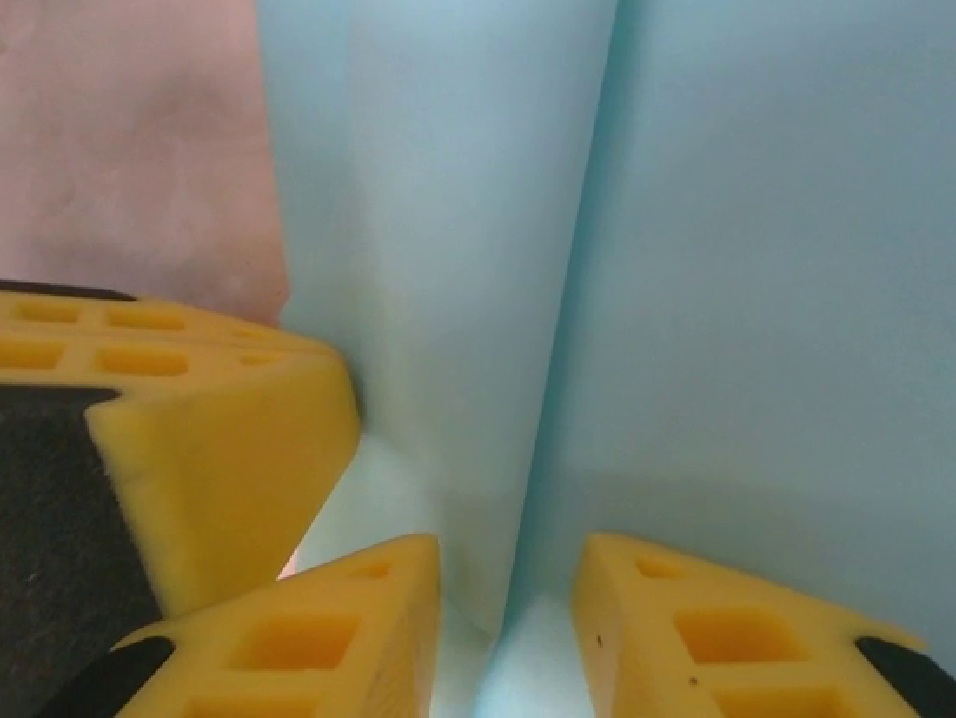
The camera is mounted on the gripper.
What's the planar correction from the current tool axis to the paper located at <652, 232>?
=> Right: 0.016 m, then up: 0.045 m.
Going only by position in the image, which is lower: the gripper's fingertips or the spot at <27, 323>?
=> The gripper's fingertips.
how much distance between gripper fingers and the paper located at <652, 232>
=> About 0.049 m.
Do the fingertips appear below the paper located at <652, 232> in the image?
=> Yes.
